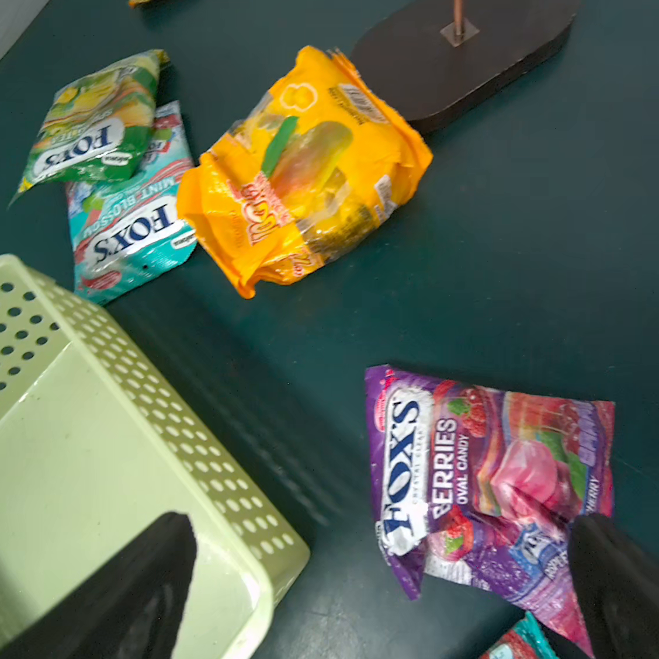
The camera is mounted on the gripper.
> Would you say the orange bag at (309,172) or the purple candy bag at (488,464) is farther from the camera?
the orange bag
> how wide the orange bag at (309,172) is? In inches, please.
about 6.6 in
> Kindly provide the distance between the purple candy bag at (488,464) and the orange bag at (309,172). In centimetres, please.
about 21.5 cm
